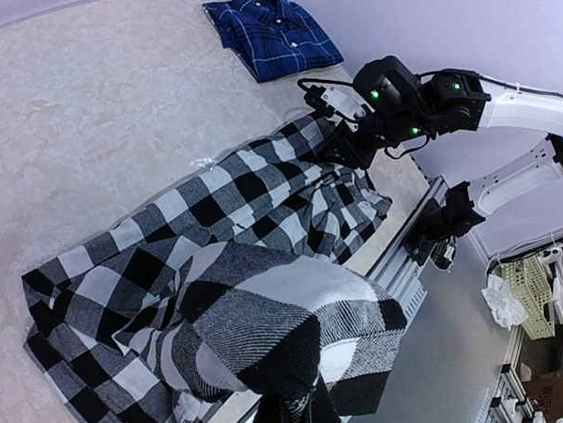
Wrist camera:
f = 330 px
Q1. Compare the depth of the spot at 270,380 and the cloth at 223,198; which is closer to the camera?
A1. spot at 270,380

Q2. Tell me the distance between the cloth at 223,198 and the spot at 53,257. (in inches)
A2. 9

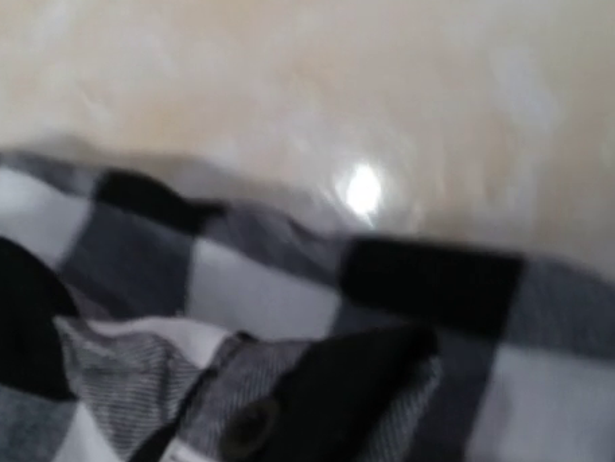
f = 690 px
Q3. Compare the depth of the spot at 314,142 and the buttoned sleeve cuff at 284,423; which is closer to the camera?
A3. buttoned sleeve cuff at 284,423

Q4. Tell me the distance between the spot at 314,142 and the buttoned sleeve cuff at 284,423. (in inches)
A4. 4

